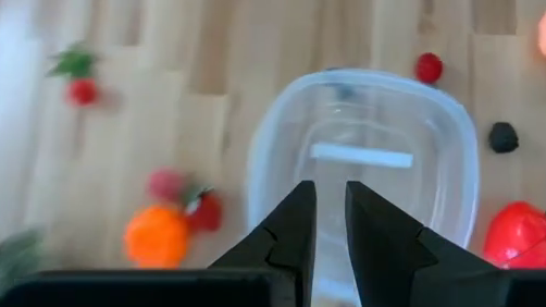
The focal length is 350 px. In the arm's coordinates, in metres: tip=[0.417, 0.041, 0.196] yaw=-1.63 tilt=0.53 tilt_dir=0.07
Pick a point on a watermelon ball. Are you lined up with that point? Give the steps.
Watermelon ball: at (166, 184)
Where the gripper would land: (334, 200)
Gap right in the picture ≈ -0.151 m
Gap up in the picture ≈ 0.014 m
Picture right, in the arm's axes = (cos(yaw), sin(yaw)) = (cos(-1.63), sin(-1.63)) = (-0.059, -0.998)
Picture up, in the arm's axes = (-sin(yaw), cos(yaw)) = (0.998, -0.059)
Move = gap right × picture right + gap up × picture up = -0.151 × (-0.059, -0.998) + 0.014 × (0.998, -0.059) = (0.023, 0.150) m
Target = tip + move = (0.417, 0.041) + (0.023, 0.150) = (0.440, 0.191) m
Length of the move = √(0.023² + 0.150²) = 0.152 m
Lined up (within 0.02 m)? 0.152 ≥ 0.02, so no
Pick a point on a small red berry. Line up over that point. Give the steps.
Small red berry: at (427, 65)
Where the gripper would land: (334, 200)
Gap right in the picture ≈ 0.085 m
Gap up in the picture ≈ 0.118 m
Picture right, in the arm's axes = (cos(yaw), sin(yaw)) = (cos(-1.63), sin(-1.63)) = (-0.059, -0.998)
Picture up, in the arm's axes = (-sin(yaw), cos(yaw)) = (0.998, -0.059)
Move = gap right × picture right + gap up × picture up = 0.085 × (-0.059, -0.998) + 0.118 × (0.998, -0.059) = (0.113, -0.092) m
Target = tip + move = (0.417, 0.041) + (0.113, -0.092) = (0.530, -0.051) m
Length of the move = √(0.113² + (-0.092)²) = 0.146 m
Lined up to begin with (within 0.02 m)? 0.146 ≥ 0.02, so no
